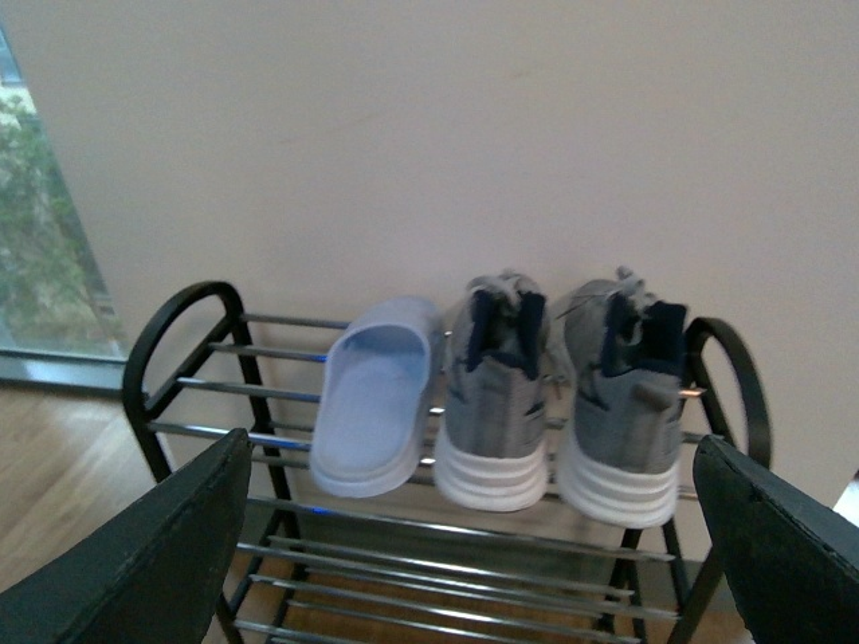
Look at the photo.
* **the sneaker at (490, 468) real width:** 6.7 centimetres
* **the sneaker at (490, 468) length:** 18.5 centimetres
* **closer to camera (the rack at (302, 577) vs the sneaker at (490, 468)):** the sneaker
